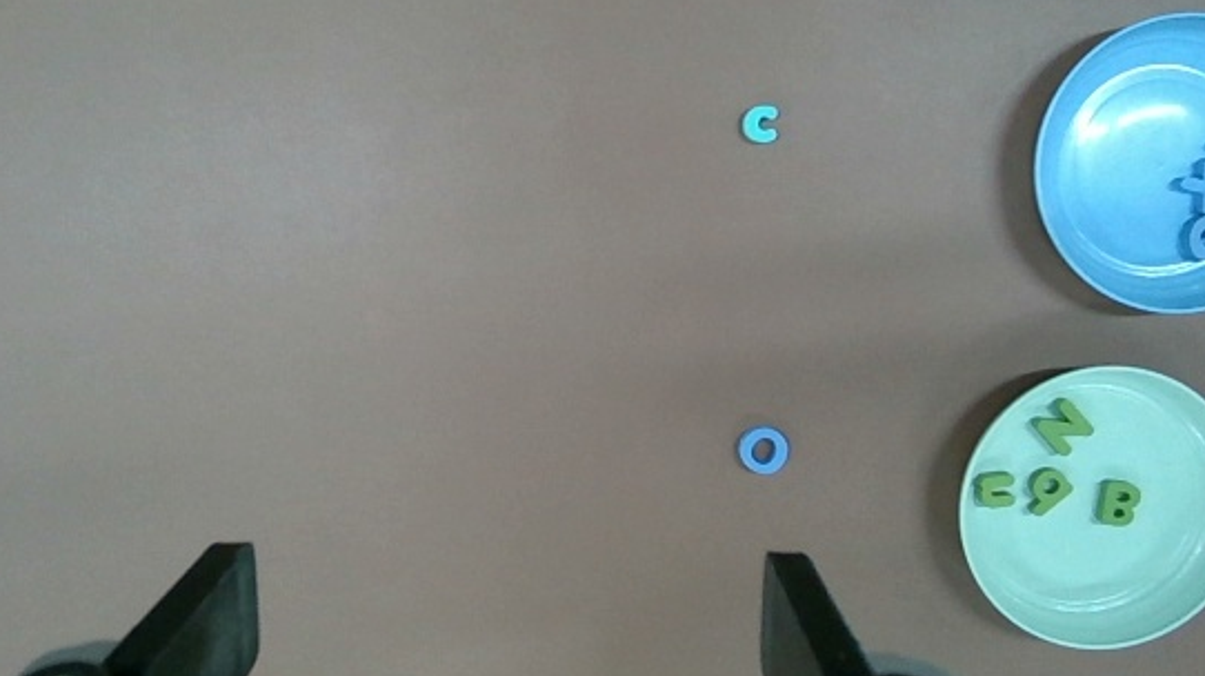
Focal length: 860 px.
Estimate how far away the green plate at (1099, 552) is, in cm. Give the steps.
Actual size: about 19.6 cm
Opposite edges: (1106, 368), (1106, 648)
Apparent size = 648 - 368 = 280 px
Distance from the camera = focal length * actual size / apparent size = 860 * 19.6 / 280 = 60.2 cm
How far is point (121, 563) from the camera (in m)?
0.610
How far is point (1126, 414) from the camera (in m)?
0.590
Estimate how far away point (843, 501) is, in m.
0.605
